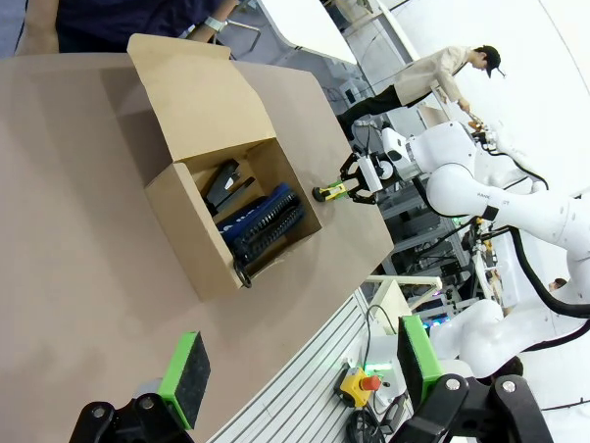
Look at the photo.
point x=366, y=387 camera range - 80.6 cm
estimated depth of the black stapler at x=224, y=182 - 56.6 cm
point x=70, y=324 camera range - 33.4 cm
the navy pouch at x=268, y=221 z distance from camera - 50.1 cm
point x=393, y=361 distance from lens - 88.8 cm
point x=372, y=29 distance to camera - 348.5 cm
